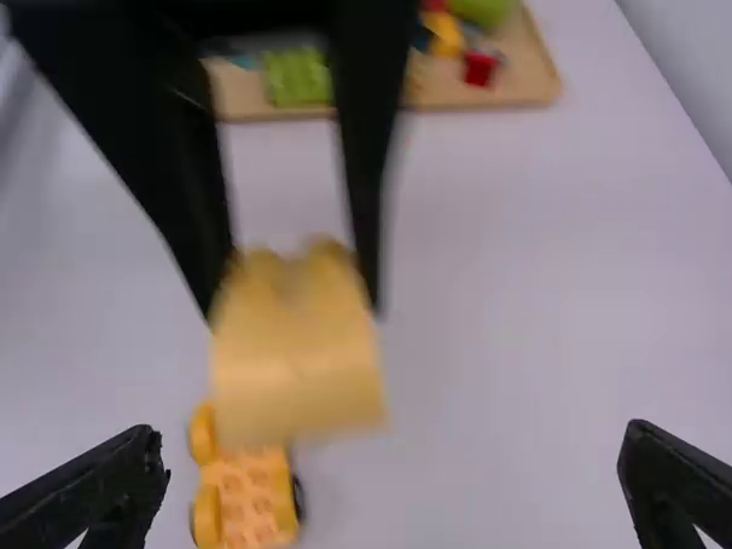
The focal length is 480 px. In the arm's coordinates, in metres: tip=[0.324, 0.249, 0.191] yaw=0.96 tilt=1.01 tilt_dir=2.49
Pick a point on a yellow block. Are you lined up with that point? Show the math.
Yellow block: at (294, 370)
Going straight down, the gripper lands at: (372, 531)
Offset right in the picture: about -0.019 m
Offset up in the picture: about 0.012 m
Picture right, in the arm's axes = (cos(yaw), sin(yaw)) = (cos(0.96), sin(0.96)) = (0.574, 0.819)
Picture up, in the arm's axes = (-sin(yaw), cos(yaw)) = (-0.819, 0.574)
Move = offset right * picture right + offset up * picture up = -0.019 * (0.574, 0.819) + 0.012 * (-0.819, 0.574) = (-0.021, -0.009) m
Goal = tip + move = (0.324, 0.249) + (-0.021, -0.009) = (0.303, 0.240) m
Distance to move = sqrt((-0.021)^2 + (-0.009)^2) = 0.023 m
Lined up (within 0.02 m)? 0.023 >= 0.02, so no
